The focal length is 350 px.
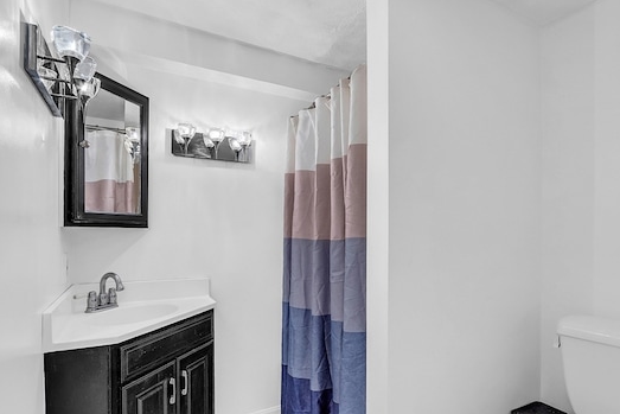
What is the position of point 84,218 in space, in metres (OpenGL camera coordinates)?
(-1.10, -0.06, -1.75)

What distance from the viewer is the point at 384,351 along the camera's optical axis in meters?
1.37

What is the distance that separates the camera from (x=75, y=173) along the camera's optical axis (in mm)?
1716

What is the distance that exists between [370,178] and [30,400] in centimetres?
139

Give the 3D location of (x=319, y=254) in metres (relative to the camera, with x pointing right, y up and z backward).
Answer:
(0.06, -0.29, -2.05)

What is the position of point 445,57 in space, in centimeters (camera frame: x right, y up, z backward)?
(62, 67, -157)

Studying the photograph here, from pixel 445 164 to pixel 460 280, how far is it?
0.54 meters

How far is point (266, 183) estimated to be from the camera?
251cm

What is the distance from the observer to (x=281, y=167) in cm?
255

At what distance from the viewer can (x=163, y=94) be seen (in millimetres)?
2224

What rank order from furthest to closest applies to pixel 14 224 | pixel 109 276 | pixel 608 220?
pixel 109 276, pixel 608 220, pixel 14 224

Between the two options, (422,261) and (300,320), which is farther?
(300,320)

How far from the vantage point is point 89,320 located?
174 cm

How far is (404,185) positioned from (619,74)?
1.22m

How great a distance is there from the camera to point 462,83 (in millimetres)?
1618

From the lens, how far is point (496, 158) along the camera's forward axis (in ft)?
5.62

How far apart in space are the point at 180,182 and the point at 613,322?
2.41 metres

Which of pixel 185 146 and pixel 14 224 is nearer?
pixel 14 224

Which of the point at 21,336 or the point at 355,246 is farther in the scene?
the point at 355,246

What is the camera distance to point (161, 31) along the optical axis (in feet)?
7.00

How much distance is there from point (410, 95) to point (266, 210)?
4.48 ft

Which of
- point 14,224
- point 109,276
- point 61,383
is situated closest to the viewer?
point 14,224

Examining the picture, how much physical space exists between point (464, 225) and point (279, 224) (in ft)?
4.38
